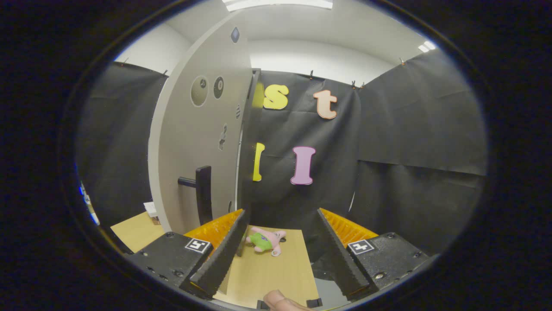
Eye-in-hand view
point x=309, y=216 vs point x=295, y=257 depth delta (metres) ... 0.44
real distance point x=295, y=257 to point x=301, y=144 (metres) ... 0.83
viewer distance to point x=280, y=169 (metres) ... 0.99
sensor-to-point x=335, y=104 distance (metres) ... 0.96
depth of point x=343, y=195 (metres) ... 0.99
